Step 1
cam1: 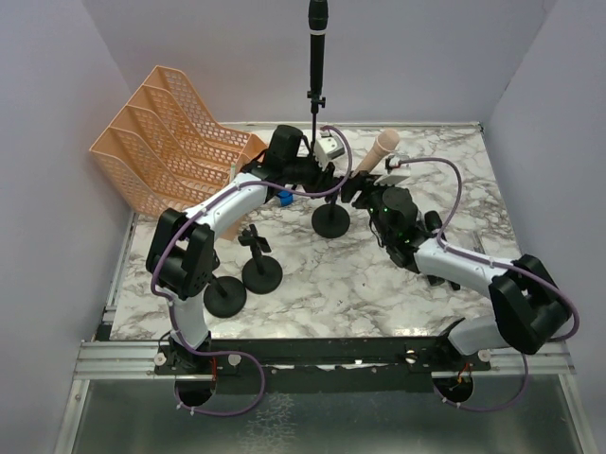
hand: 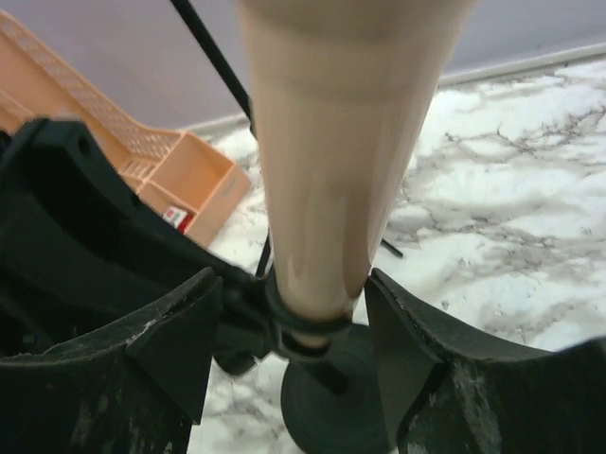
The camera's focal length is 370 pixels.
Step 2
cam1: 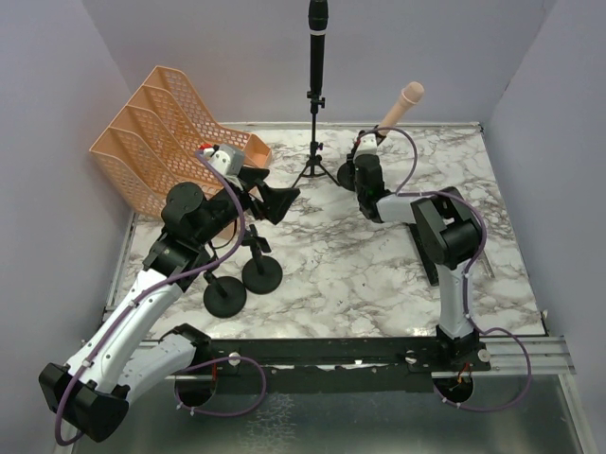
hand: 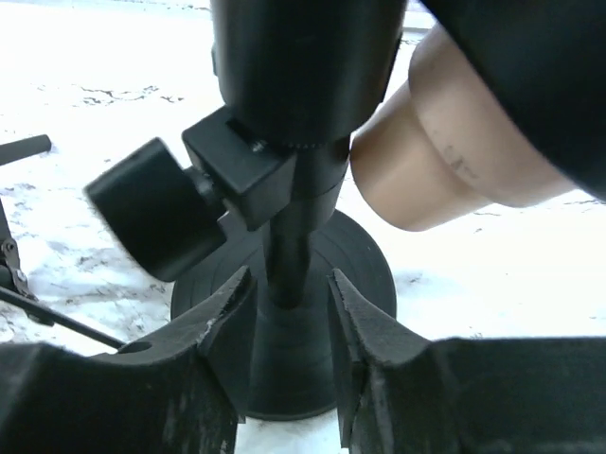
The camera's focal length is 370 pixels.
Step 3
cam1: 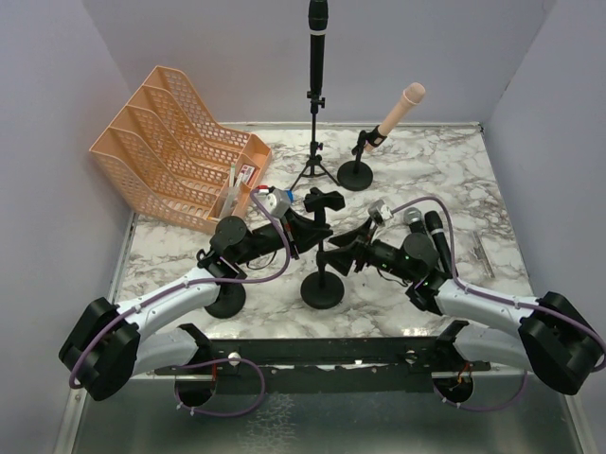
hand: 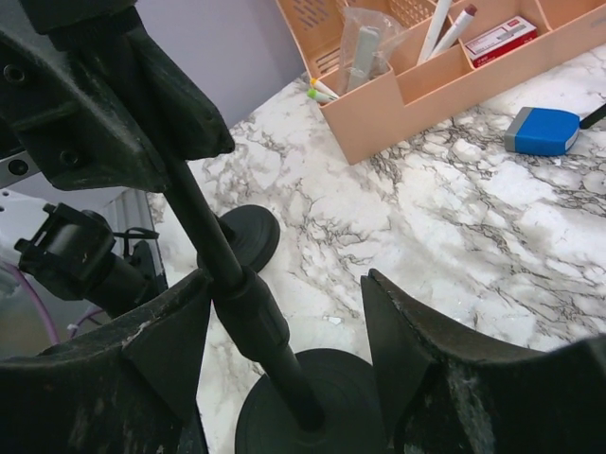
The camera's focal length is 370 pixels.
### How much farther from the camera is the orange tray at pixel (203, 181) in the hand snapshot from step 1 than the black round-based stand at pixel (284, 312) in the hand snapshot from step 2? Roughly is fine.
13 inches

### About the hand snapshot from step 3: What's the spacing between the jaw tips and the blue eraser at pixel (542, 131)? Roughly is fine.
12 inches

